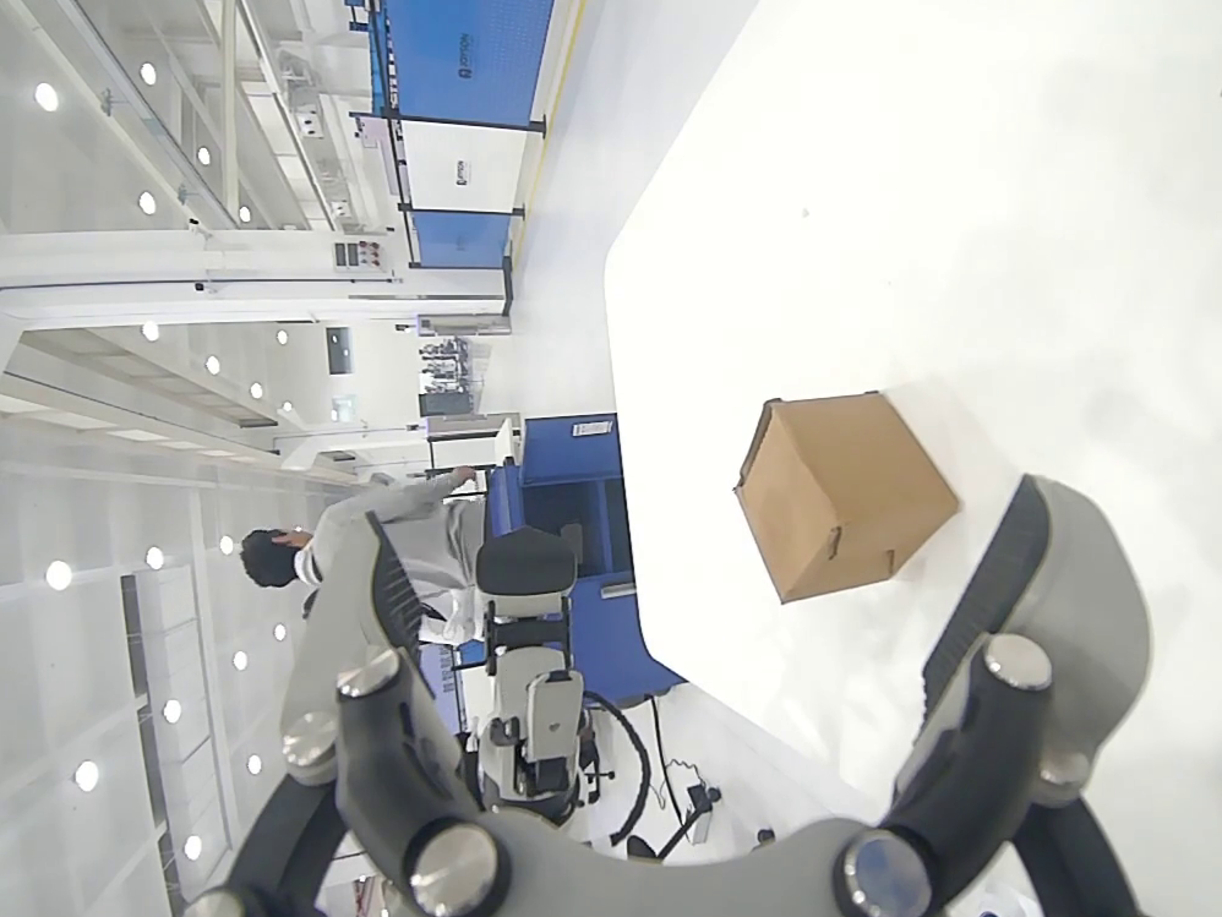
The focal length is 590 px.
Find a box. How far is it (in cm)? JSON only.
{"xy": [836, 489], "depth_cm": 30.9}
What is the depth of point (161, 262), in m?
3.898
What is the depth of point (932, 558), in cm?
33.7
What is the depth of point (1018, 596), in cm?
8.2
